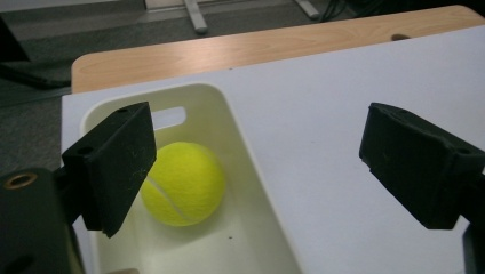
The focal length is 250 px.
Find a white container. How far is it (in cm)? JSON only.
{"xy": [235, 243], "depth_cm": 21.4}
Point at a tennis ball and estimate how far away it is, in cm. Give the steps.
Pixel: (184, 184)
Opposite edges: (167, 224), (201, 146)
Size in pixels = sqrt((201 - 167)**2 + (224 - 146)**2) = 85 px
True size ~ 6.3 cm
Distance = focal length * true size / size in pixels = 250 * 6.3 / 85 = 18.5 cm
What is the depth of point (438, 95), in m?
0.35
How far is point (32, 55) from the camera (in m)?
1.23
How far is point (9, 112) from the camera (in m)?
1.04
